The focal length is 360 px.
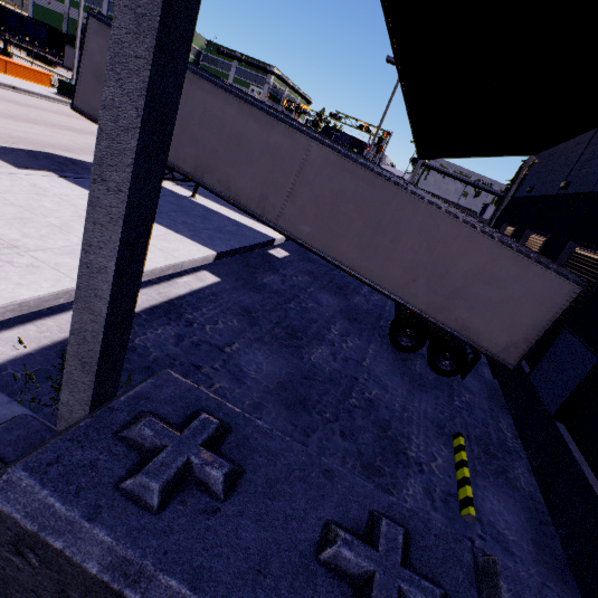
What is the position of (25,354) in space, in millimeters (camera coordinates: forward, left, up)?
(4853, 3589, -742)

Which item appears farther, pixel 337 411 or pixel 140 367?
pixel 337 411

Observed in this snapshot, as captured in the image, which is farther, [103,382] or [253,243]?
[253,243]

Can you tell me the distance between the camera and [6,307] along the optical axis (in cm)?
484

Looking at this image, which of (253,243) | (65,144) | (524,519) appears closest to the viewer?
(524,519)

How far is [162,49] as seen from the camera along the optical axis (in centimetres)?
179

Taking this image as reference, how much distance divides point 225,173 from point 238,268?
2.78 m

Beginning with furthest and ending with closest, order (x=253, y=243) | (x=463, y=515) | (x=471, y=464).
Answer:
(x=253, y=243), (x=471, y=464), (x=463, y=515)

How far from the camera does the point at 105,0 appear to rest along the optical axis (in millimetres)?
63088

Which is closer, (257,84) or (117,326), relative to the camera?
(117,326)

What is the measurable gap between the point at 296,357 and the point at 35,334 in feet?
14.6

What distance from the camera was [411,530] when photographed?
5.50 feet

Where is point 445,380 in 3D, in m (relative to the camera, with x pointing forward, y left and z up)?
(9.81, -4.13, -2.30)

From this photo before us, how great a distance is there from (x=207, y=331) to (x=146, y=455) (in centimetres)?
560

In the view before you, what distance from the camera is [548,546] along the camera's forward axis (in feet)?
18.8

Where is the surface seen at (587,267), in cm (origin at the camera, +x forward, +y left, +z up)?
(916, -765, 82)

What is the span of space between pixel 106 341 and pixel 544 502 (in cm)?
767

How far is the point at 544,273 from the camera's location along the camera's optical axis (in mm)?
8419

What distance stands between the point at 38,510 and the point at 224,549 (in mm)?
662

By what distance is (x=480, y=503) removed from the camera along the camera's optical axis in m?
5.96

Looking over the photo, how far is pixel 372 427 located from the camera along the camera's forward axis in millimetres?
6576

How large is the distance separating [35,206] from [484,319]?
1080 cm

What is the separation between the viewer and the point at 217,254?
9458mm
